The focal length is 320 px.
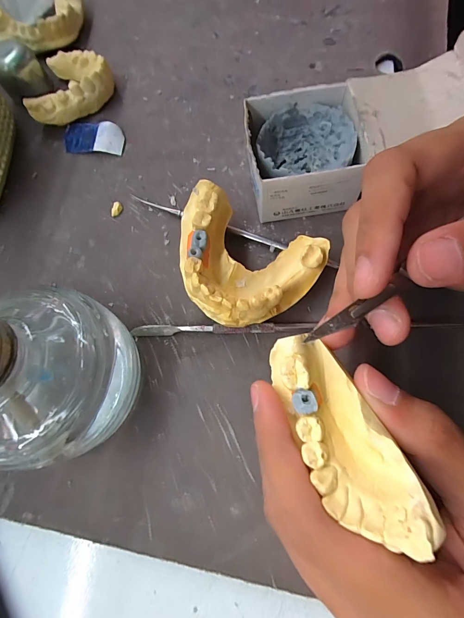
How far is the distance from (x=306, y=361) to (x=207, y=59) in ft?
0.759

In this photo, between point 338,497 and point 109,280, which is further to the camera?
point 109,280

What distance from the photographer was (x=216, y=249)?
0.161m

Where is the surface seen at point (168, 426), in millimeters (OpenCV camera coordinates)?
(-30, 56, 155)

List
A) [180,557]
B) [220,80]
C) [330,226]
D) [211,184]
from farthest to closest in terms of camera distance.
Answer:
[220,80] > [330,226] > [211,184] > [180,557]

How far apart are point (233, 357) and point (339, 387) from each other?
67 millimetres

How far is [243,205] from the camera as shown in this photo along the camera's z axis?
191mm

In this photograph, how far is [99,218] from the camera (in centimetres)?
19.5

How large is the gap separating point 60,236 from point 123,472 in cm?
13.7

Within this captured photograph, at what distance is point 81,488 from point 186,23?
0.312 metres

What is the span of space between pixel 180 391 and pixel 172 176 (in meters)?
0.131

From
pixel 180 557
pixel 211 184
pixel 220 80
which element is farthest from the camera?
pixel 220 80

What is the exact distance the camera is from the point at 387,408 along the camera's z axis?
10.0 cm

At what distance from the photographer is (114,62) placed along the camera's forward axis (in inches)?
9.17

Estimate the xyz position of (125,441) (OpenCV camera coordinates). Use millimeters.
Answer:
(-51, 63, 154)

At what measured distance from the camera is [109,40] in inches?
9.50

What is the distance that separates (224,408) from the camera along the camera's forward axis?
15.6 cm

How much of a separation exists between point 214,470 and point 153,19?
0.312 metres

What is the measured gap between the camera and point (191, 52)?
231 mm

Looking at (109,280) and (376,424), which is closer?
(376,424)

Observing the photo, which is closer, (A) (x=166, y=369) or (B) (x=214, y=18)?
(A) (x=166, y=369)

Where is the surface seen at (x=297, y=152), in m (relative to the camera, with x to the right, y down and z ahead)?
(0.038, -0.090, 0.185)

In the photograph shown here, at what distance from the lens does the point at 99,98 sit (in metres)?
0.211
